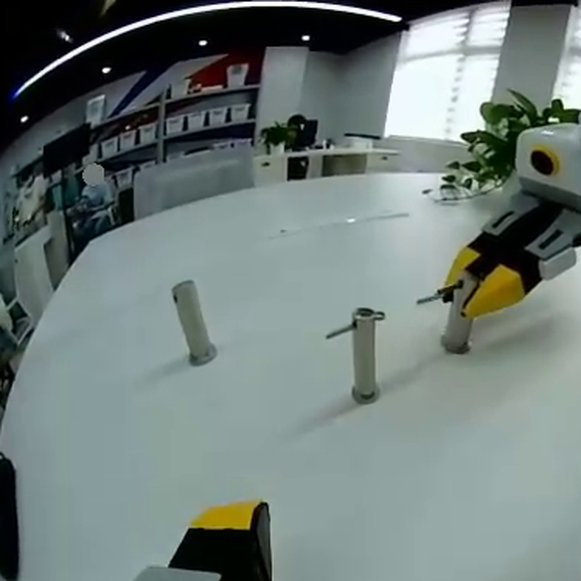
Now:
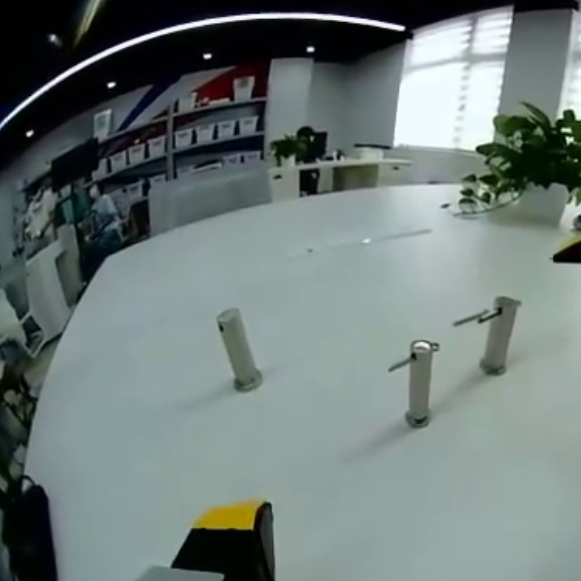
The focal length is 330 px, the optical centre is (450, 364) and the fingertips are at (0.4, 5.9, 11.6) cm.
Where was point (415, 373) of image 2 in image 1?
[358, 343]
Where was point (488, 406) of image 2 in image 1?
[444, 384]
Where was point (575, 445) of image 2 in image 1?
[537, 428]
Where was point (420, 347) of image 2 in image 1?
[361, 314]
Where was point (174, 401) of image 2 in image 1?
[133, 376]
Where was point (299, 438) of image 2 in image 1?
[244, 411]
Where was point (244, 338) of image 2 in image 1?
[198, 311]
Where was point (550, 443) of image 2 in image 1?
[509, 425]
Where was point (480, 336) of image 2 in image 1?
[442, 315]
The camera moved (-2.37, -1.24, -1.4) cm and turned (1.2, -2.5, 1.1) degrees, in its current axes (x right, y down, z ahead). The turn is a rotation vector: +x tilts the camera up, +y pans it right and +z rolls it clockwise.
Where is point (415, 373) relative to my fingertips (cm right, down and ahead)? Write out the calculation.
Same point in image 1: (358, 343)
Lens distortion: small
Without the rotation = (358, 343) rotated by (-1.2, 2.5, -1.1) degrees = (373, 352)
Disparity in x = 373 − 415 = -42 px
Pixels from centre = 373 − 450 = -77 px
Depth = (focal length × move right − pixels from centre × move ahead) / disparity = (330 × (-2.37) − (-77) × (-1.4)) / (-42) = (-782.1 − 107.8) / (-42) = -889.9 / (-42) = 21.2 cm
Right of the camera = (x − centre x) × depth / focal length = (415 − 450) × 21.2 / 330 = -2.2 cm
Down from the camera = (y − centre y) × depth / focal length = (373 − 364) × 21.2 / 330 = 0.6 cm
From the fingertips = (right, down, depth) − fingertips = (-2.2, 0.6, 21.2) − (0.4, 5.9, 11.6) = (-2.6, -5.3, 9.6) cm
Between the fingers? no
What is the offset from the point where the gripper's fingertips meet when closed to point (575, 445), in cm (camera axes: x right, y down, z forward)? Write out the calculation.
Same point in image 1: (537, 428)
Lens distortion: too large to triangulate
Depth ≈ 23.0 cm
Right of the camera ≈ 9.4 cm
Down from the camera ≈ 6.1 cm
From the fingertips = (right, down, depth) − fingertips = (9.4, 6.1, 23.0) − (0.4, 5.9, 11.6) = (9.0, 0.2, 11.4) cm
Between the fingers? no
